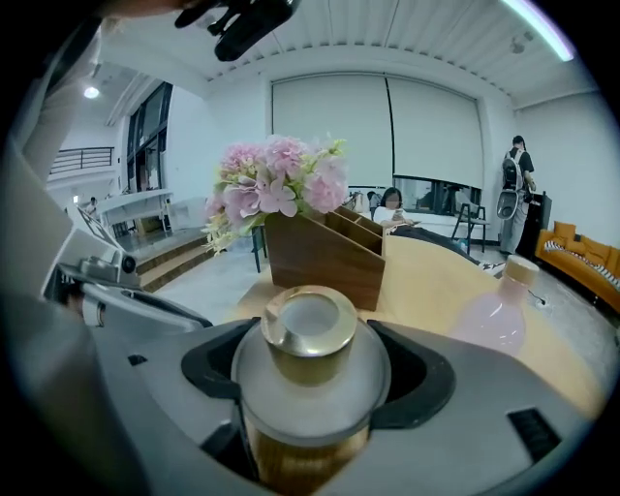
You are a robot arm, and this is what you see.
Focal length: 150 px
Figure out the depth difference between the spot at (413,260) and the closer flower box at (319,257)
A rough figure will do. Around 0.13 metres.
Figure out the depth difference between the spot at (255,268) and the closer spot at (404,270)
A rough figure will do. Around 1.02 metres.
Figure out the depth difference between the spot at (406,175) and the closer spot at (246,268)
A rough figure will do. Around 0.44 metres.
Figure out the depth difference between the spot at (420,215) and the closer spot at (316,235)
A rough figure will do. Around 1.70 metres.
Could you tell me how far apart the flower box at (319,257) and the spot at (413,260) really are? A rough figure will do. Around 0.27 metres.
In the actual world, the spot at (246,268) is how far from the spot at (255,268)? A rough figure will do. Around 0.09 metres.
